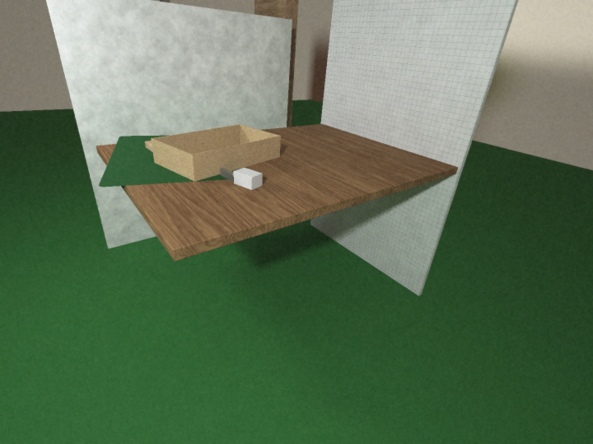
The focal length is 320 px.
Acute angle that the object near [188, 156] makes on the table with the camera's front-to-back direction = 37°
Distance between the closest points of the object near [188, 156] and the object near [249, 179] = 0.08 meters
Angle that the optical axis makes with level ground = 28°
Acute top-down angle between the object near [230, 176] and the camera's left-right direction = 45°
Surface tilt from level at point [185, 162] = 90°
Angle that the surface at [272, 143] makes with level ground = 90°
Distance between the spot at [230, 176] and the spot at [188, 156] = 0.13 meters
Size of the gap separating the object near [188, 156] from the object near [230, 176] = 0.01 meters
